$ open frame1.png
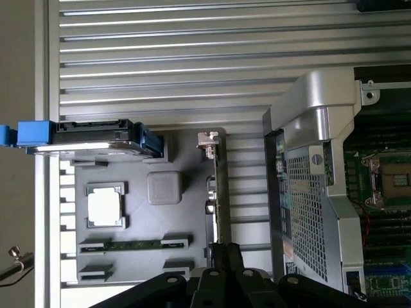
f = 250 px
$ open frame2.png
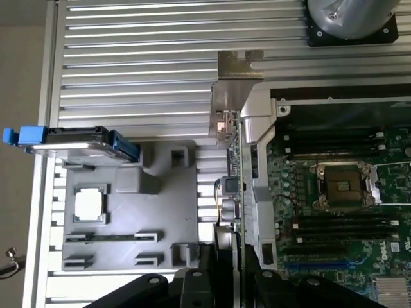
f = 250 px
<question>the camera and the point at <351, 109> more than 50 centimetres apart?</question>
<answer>Nope</answer>
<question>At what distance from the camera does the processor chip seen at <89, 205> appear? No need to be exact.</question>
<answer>40 centimetres</answer>
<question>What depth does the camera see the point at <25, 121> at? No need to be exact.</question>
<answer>135 centimetres</answer>
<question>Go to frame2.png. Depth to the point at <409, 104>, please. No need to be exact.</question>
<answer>31 centimetres</answer>
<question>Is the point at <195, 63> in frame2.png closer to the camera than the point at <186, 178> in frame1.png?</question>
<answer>Nope</answer>
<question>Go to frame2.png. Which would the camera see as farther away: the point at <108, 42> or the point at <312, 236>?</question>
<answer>The point at <108, 42></answer>
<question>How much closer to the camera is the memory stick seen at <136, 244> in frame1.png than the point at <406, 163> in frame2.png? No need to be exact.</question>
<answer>6 centimetres</answer>
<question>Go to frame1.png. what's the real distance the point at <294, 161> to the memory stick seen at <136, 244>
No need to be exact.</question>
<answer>23 centimetres</answer>
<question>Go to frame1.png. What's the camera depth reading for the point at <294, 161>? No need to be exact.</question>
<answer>28 centimetres</answer>
